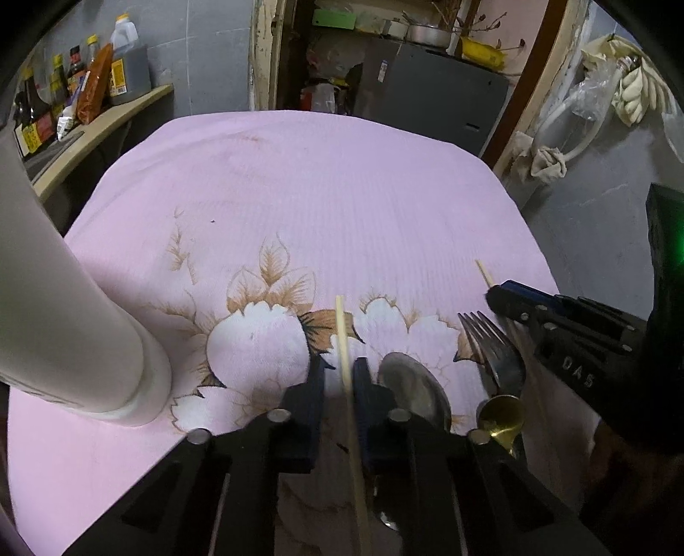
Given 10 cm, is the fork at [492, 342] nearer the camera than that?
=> nope
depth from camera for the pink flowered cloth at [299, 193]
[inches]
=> I'd say 7.2 in.
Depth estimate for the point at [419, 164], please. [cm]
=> Looks like 24.5 cm.
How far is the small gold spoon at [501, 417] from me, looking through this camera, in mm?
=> Approximately 111 mm.
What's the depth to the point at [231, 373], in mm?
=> Somewhere near 116 mm.
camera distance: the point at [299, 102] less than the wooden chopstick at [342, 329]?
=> nope
